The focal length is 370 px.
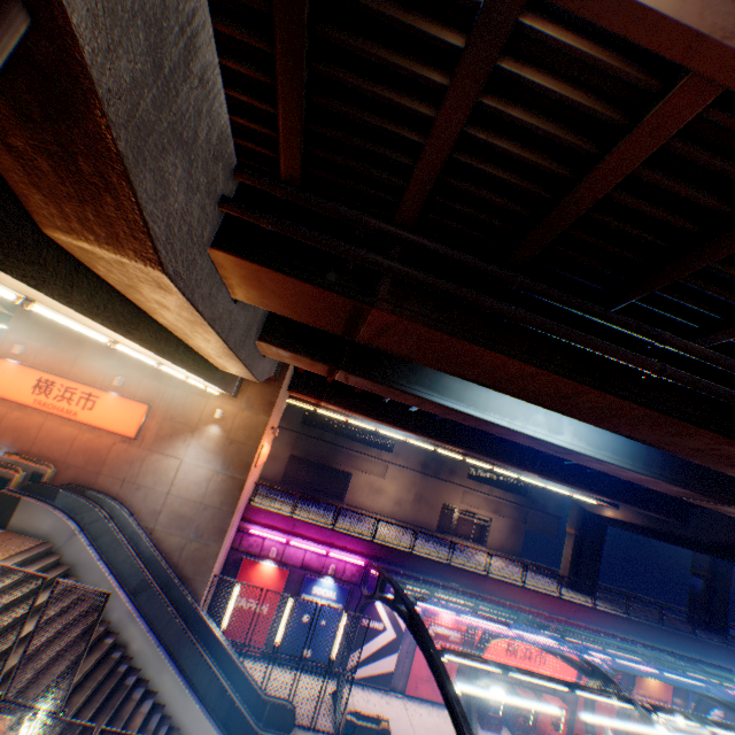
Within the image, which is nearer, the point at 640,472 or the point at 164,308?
the point at 164,308

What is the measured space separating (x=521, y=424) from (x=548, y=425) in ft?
2.99

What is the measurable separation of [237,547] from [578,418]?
62.6ft

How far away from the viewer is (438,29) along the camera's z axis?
11.3 feet

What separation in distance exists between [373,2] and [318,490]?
43.8 metres

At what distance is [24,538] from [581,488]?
27.2 metres

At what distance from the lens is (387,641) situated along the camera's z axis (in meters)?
20.5

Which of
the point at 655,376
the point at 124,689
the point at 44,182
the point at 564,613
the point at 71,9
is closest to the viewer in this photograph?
the point at 71,9

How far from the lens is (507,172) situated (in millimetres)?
4598

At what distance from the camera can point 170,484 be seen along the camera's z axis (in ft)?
53.8

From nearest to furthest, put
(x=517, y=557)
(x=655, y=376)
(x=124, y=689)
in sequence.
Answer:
(x=655, y=376) < (x=124, y=689) < (x=517, y=557)

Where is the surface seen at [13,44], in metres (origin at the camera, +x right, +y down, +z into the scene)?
(-2.14, -1.95, 2.22)

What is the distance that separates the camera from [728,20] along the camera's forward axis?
2.76m

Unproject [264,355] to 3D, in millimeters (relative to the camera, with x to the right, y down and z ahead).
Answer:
(-3531, -414, 12625)

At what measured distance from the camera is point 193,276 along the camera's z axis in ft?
16.6

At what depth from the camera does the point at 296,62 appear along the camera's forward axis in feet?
12.3

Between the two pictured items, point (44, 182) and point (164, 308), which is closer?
point (44, 182)

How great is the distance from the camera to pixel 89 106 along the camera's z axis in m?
2.69

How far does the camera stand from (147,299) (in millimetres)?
5906

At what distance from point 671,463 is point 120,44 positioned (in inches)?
633

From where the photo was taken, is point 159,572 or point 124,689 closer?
point 124,689

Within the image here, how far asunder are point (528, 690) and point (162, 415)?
25050 mm

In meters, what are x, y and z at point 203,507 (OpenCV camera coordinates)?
(-7.33, 6.25, 16.47)
